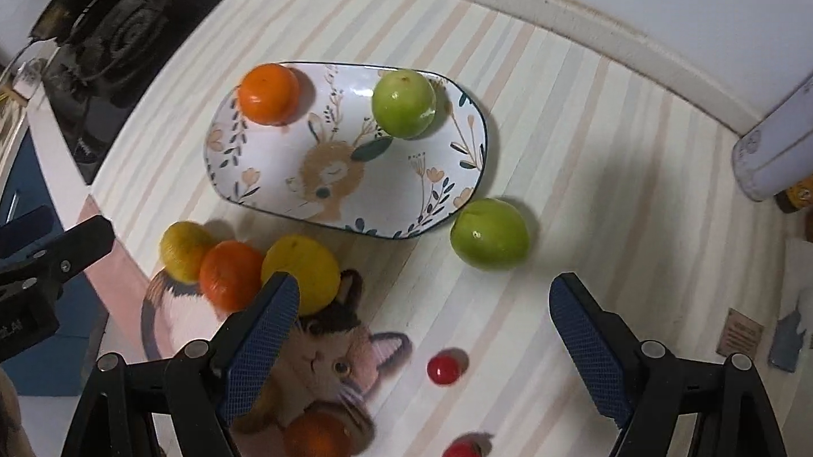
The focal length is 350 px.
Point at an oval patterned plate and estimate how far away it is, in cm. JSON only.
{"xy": [332, 170], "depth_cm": 30.8}
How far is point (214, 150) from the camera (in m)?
0.309
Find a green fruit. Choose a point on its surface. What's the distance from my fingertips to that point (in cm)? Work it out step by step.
Where the fingertips would meet: at (425, 278), depth ≈ 12.9 cm
Green fruit: at (404, 96), depth ≈ 26.4 cm
Forward = object depth − fingertip depth = 26.4 − 12.9 = 13.5 cm
Right of the fingertips ≈ -1.5 cm
Down from the fingertips ≈ -10.2 cm
Straight-line distance = √(forward² + right² + down²) = √(13.5² + (-1.5)² + (-10.2)²) = 17.0 cm
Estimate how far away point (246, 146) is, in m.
0.325
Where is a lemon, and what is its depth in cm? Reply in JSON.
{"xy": [300, 257], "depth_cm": 23.7}
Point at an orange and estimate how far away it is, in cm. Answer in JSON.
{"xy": [269, 91], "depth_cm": 29.2}
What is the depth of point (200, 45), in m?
0.403
